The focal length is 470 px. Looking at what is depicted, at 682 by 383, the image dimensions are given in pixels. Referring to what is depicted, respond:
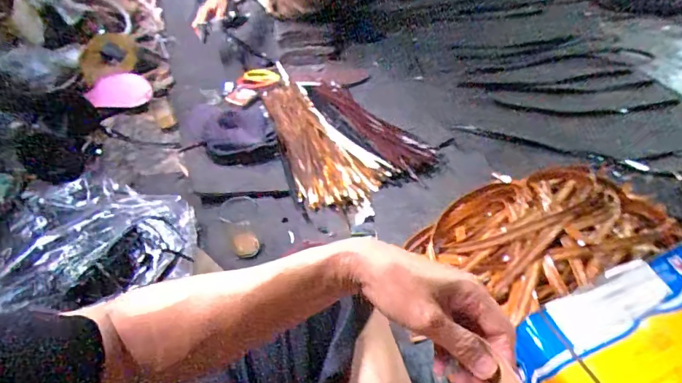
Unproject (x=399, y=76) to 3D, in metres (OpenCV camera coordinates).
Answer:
(0.175, -0.342, 1.387)

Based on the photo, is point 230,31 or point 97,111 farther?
point 230,31

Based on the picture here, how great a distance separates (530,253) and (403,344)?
0.23 m

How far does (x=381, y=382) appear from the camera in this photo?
503mm

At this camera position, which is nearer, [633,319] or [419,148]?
[633,319]

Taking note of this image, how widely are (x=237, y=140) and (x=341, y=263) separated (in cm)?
78.6

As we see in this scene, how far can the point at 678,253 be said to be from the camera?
49.3cm

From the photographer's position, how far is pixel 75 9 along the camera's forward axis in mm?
1531

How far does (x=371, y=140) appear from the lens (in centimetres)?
108.1

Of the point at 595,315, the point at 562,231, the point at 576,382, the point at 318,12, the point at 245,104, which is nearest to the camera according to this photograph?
the point at 576,382

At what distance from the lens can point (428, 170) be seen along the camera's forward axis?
3.234 ft

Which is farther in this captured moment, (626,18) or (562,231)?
(626,18)

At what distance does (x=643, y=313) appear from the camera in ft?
1.48

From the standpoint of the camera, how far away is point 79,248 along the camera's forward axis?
645 mm

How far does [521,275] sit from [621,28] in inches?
48.29

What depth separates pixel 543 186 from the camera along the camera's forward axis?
0.75 m

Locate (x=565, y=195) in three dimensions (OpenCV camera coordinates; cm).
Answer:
(34.7, 0.6, 71.9)

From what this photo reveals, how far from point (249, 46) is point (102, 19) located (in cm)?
48.9

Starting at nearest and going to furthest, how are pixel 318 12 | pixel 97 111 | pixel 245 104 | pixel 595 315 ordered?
pixel 595 315
pixel 97 111
pixel 245 104
pixel 318 12

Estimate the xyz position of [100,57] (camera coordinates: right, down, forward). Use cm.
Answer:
(-74.9, -41.9, 145.4)

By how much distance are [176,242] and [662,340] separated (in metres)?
0.68

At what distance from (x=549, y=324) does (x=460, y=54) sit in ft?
3.48

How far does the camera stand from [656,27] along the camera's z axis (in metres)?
1.48
